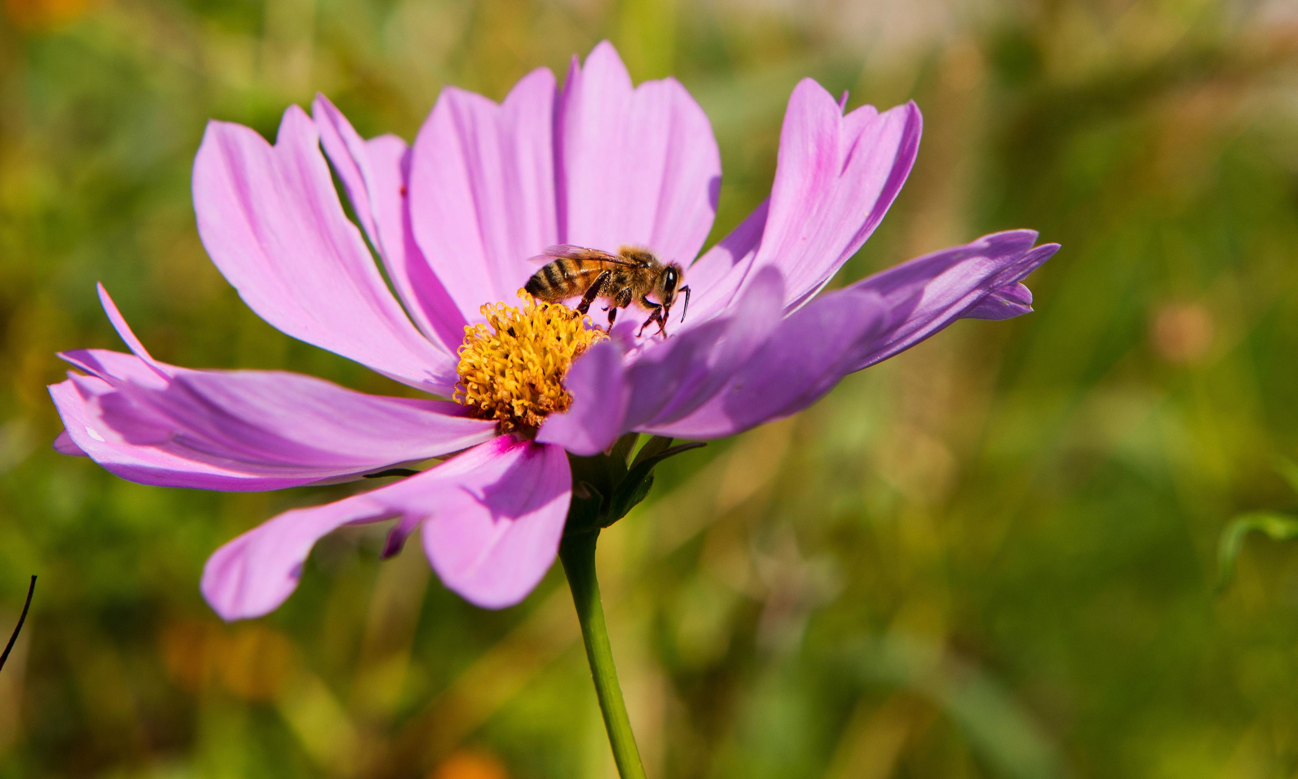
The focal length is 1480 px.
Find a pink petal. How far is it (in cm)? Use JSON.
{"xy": [244, 422], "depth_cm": 9.2}
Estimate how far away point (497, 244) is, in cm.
14.0
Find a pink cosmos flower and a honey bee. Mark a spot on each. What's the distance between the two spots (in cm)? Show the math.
Pink cosmos flower: at (532, 347), depth ~ 12.4 cm
Honey bee: at (610, 280), depth ~ 14.2 cm
Gap in the image plane ~ 0.9 cm
Depth gap = 14.2 - 12.4 = 1.8 cm
Total distance = sqrt(gap in the image plane**2 + depth gap**2) = sqrt(0.9**2 + 1.8**2) = 2.0 cm
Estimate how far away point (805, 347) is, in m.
0.089
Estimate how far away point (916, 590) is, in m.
0.184
